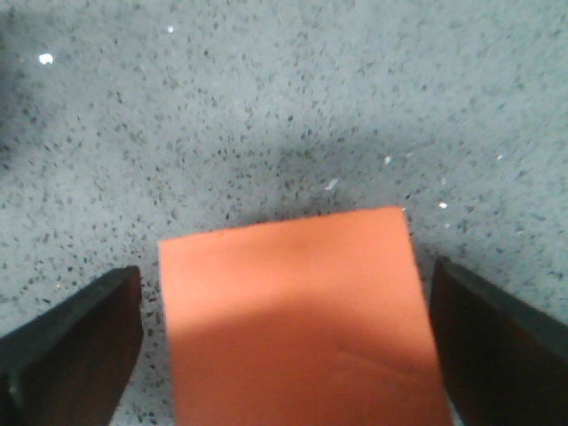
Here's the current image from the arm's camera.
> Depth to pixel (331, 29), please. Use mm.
I'd estimate 192 mm.
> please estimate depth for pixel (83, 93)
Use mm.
I'd say 176 mm.
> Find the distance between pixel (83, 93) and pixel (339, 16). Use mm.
About 113 mm, straight-line.
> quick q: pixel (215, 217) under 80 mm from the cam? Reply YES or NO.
NO
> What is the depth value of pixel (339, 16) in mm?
It's about 194 mm away.
